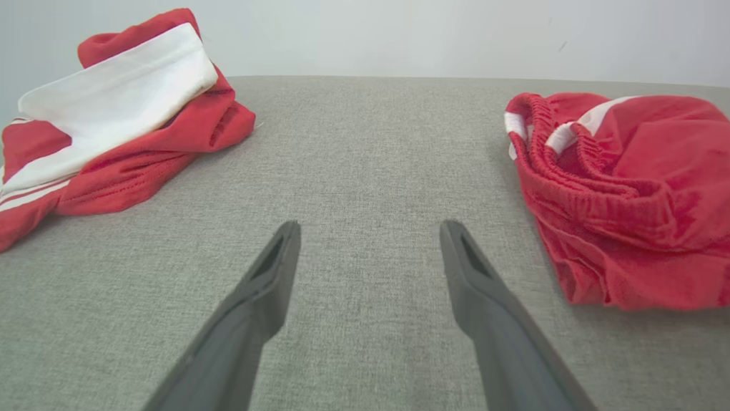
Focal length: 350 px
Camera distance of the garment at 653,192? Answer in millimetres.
153

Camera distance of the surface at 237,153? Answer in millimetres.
279

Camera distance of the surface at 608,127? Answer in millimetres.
205

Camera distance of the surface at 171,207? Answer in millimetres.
233

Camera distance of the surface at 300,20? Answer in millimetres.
568

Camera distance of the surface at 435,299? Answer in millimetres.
174

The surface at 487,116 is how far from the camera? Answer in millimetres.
309

